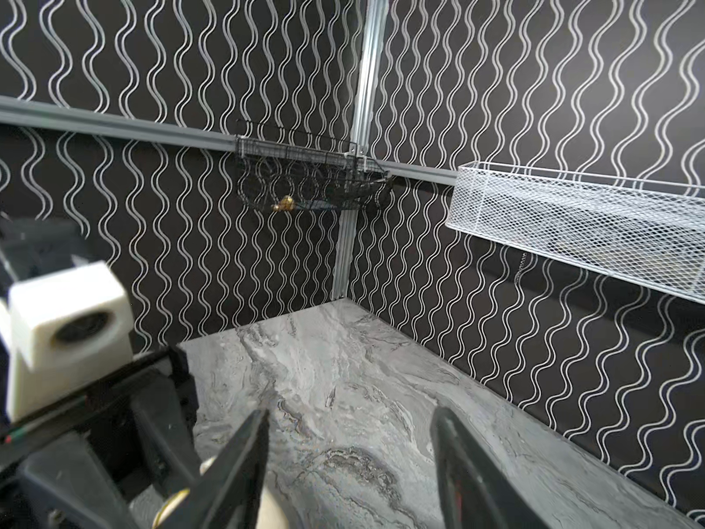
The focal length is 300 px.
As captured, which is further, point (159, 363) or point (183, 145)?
point (183, 145)

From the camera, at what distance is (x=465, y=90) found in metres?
0.649

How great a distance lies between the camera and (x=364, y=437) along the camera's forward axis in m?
0.478

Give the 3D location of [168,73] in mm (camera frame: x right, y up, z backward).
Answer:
(-328, 319, -515)

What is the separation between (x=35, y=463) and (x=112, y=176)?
1.738 feet

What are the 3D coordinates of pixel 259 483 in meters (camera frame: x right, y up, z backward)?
(-0.026, -0.057, -0.084)

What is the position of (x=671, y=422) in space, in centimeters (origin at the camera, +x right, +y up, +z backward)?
(49.9, -23.1, -47.1)

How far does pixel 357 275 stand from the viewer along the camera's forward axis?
3.125 feet

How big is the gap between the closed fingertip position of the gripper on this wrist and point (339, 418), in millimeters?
453

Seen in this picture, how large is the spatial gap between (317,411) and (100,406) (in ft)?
1.320

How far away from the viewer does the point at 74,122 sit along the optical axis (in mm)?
438

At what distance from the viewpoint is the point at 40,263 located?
0.117 metres

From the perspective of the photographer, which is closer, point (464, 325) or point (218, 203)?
point (218, 203)

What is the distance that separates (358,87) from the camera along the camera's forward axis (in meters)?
0.817

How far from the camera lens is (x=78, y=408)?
0.148 m

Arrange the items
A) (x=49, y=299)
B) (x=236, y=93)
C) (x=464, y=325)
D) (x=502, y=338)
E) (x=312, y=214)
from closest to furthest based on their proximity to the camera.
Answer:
(x=49, y=299), (x=236, y=93), (x=502, y=338), (x=464, y=325), (x=312, y=214)

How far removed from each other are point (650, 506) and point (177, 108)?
0.981 m

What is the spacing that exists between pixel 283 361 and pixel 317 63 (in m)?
0.656

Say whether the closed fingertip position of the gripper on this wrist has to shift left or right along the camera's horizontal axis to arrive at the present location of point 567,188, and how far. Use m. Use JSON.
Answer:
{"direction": "right", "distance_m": 0.322}

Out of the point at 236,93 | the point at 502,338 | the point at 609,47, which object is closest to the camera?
the point at 609,47

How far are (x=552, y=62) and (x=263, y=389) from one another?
0.768 metres

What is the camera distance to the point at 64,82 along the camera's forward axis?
1.422ft

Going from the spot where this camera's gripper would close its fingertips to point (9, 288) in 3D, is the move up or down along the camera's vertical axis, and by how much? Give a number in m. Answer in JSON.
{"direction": "up", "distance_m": 0.040}

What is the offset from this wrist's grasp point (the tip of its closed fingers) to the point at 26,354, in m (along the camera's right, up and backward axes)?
(-0.122, 0.016, -0.016)

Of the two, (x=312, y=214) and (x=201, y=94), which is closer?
(x=201, y=94)

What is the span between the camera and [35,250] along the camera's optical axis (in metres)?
0.120
